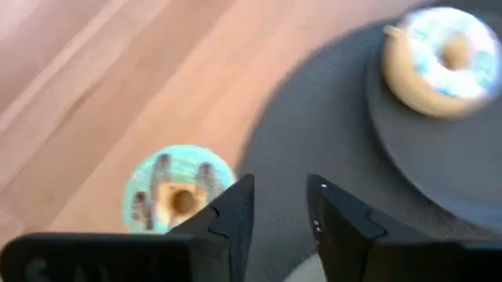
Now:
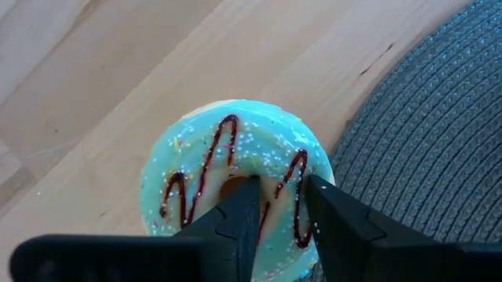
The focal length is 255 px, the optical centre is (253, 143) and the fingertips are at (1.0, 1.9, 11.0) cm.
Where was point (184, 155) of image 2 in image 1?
[140, 181]
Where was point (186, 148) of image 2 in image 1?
[140, 177]
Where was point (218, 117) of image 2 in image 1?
[155, 157]
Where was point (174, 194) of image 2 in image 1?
[140, 204]
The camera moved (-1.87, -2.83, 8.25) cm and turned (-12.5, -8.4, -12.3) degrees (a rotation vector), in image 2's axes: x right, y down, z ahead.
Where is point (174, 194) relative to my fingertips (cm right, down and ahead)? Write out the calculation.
In image 1: (140, 204)
Lens distortion: small
With the camera's turn undone = (140, 204) rotated by (12.5, 8.4, 12.3) degrees = (180, 126)
Disparity in y = 126 - 194 = -68 px
Pixels from centre = 126 - 143 = -17 px
Depth = (focal length * move down - pixels from centre * move ahead) / disparity = (255 * (-2.83) - (-17) * 8.25) / (-68) = (-721.65 - (-140.25)) / (-68) = -581.4 / (-68) = 8.5 cm
Right of the camera = (x - centre x) * depth / focal length = (174 - 253) * 8.5 / 255 = -2.6 cm
Down from the camera = (y - centre y) * depth / focal length = (194 - 143) * 8.5 / 255 = 1.7 cm
Offset = (right, down, depth) - fingertips = (-2.6, 1.7, 8.5) - (1.0, 1.9, 11.0) = (-3.6, -0.2, -2.5) cm
Between the fingers? maybe
